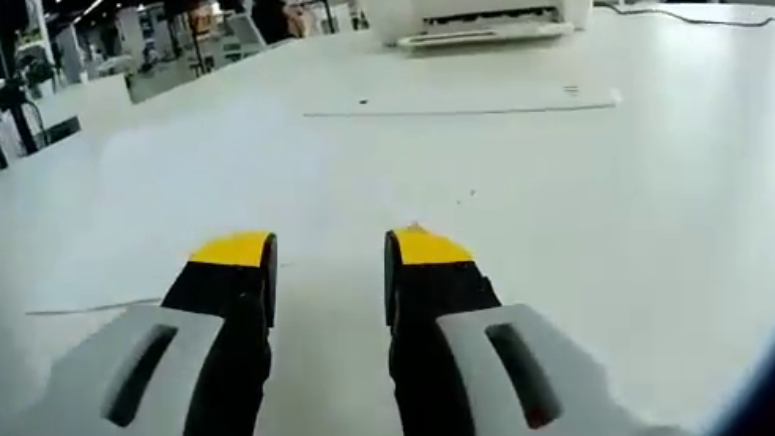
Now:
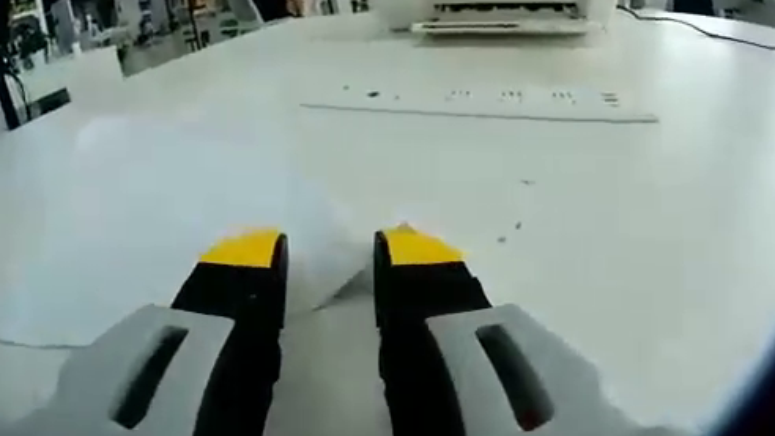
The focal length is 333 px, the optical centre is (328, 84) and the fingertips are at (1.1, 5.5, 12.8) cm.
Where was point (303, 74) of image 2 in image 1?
[307, 90]
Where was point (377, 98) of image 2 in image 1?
[374, 108]
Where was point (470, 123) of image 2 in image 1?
[461, 125]
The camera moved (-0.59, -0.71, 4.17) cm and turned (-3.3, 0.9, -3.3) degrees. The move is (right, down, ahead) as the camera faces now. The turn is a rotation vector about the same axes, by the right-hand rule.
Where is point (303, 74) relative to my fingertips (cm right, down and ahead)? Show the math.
Same point in image 1: (307, 90)
Lens distortion: small
Corrected for the turn = (307, 90) rotated by (3.3, -0.9, 3.3) degrees = (302, 69)
Shift in y = 69 - 74 = -5 px, too small to triangulate
Estimated depth ~ 37.9 cm
Right of the camera = (x - centre x) * depth / focal length = (303 - 328) * 37.9 / 333 = -2.8 cm
Down from the camera = (y - centre y) * depth / focal length = (74 - 84) * 37.9 / 333 = -1.1 cm
From the fingertips = (right, down, depth) - fingertips = (-2.8, -1.1, 37.9) - (1.1, 5.5, 12.8) = (-3.9, -6.6, 25.1) cm
Between the fingers? no
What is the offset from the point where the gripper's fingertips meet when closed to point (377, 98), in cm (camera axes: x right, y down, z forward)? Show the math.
Same point in image 1: (374, 108)
Lens distortion: small
Corrected for the turn = (374, 108) rotated by (3.3, -0.9, 3.3) degrees = (368, 91)
Shift in x = 368 - 377 = -9 px, too small to triangulate
Estimated depth ~ 27.4 cm
Right of the camera = (x - centre x) * depth / focal length = (377 - 328) * 27.4 / 333 = 4.0 cm
Down from the camera = (y - centre y) * depth / focal length = (98 - 84) * 27.4 / 333 = 1.2 cm
From the fingertips = (right, down, depth) - fingertips = (4.0, 1.2, 27.4) - (1.1, 5.5, 12.8) = (2.9, -4.3, 14.6) cm
Between the fingers? no
